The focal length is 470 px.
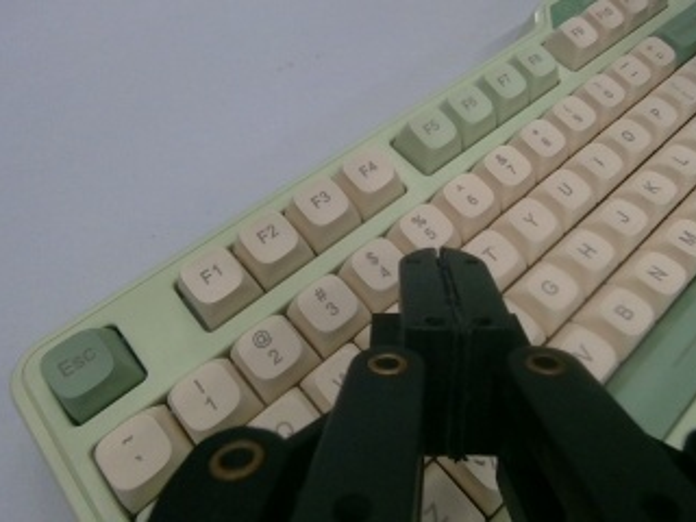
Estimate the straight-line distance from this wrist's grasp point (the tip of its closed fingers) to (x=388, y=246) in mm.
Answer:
29

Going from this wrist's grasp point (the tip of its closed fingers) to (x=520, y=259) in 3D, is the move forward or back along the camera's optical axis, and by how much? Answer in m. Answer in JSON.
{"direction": "forward", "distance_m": 0.027}

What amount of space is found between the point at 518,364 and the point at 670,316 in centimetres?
9.4

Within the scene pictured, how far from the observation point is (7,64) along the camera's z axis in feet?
0.83

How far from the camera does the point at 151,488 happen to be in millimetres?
111

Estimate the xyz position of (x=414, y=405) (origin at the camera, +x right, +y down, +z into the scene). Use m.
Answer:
(0.009, 0.019, 0.060)

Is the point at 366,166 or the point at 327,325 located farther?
the point at 366,166

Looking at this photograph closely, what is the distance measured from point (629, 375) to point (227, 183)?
0.16 m

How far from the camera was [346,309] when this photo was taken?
5.07 inches

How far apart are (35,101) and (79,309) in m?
0.12

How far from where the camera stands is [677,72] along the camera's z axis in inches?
7.10

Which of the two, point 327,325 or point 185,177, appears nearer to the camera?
point 327,325

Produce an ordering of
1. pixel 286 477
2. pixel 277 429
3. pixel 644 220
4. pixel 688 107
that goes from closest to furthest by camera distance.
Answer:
1. pixel 286 477
2. pixel 277 429
3. pixel 644 220
4. pixel 688 107

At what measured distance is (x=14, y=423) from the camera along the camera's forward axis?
15.4cm

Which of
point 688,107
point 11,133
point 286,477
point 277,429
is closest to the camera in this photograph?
point 286,477

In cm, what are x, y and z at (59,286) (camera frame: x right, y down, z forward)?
(-10.4, 0.9, 18.0)

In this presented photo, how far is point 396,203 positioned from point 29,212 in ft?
0.49

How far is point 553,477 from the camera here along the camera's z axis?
0.05 metres

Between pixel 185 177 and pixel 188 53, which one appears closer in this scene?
pixel 185 177

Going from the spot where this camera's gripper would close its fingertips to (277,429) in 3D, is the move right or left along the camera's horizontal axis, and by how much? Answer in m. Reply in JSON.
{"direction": "left", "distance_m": 0.036}

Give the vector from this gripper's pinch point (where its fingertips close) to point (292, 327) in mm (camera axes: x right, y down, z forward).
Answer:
(-34, 10, 16)

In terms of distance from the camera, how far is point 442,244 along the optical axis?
14.0 cm

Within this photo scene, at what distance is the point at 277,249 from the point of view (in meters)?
0.14

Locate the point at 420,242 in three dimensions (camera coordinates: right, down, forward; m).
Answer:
(0.022, -0.005, 0.139)

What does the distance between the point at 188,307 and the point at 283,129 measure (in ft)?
0.35

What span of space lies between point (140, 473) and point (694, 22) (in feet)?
0.86

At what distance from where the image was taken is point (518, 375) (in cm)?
6.5
